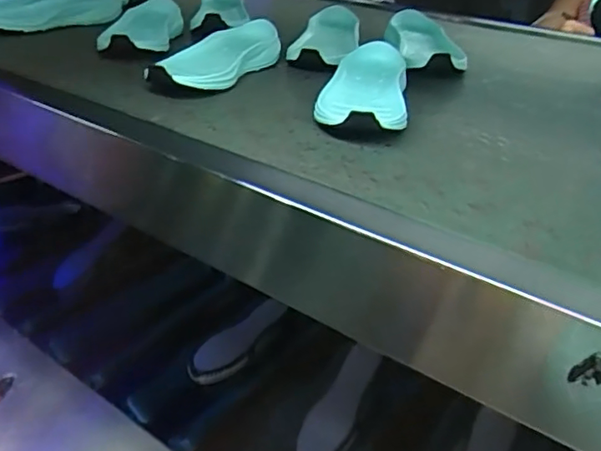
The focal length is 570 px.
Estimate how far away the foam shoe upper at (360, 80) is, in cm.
60.4
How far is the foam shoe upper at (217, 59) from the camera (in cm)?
67.9
